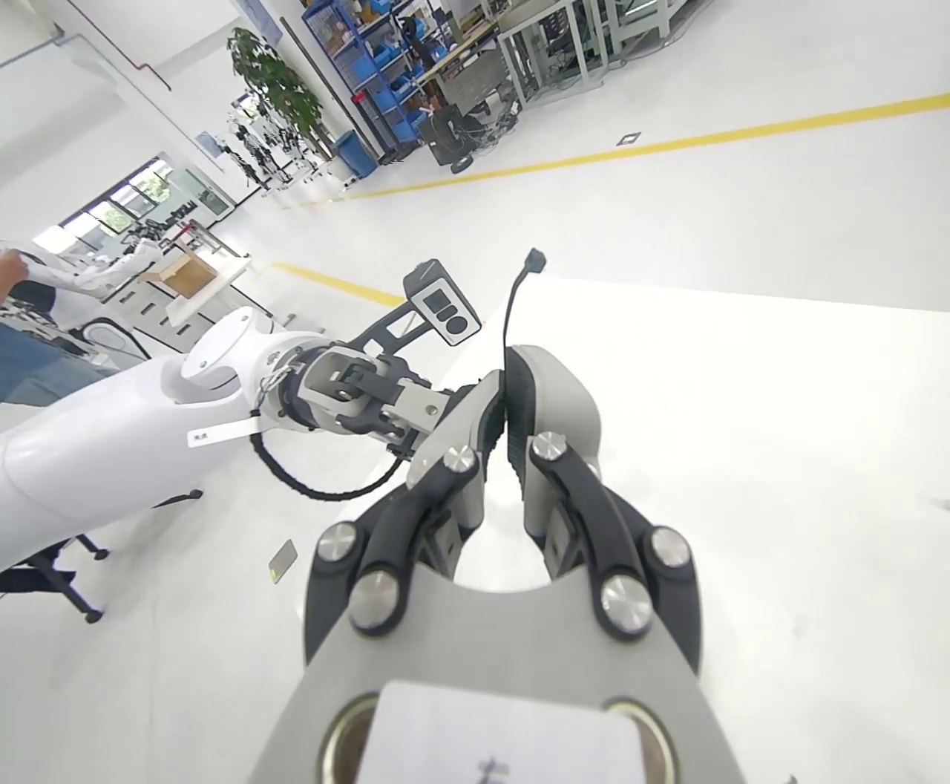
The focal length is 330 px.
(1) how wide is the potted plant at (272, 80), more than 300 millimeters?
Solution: yes
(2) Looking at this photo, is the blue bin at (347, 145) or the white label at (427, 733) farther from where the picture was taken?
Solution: the blue bin
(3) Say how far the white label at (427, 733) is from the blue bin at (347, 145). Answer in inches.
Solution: approx. 233.5 inches
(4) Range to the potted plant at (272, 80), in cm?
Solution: approx. 411.8 centimeters
